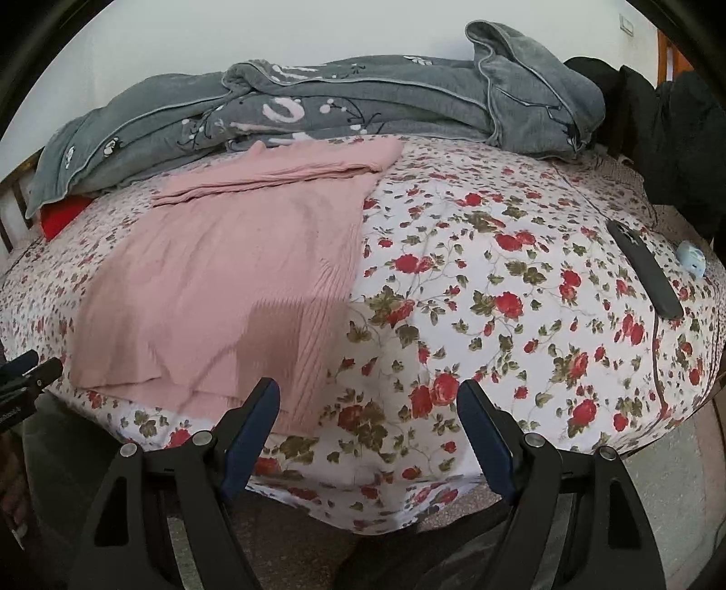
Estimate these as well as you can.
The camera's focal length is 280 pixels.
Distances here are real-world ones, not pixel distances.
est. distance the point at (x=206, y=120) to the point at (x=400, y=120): 451 mm
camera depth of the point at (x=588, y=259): 195 mm
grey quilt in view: YES
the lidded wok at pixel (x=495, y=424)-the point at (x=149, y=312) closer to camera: not in frame
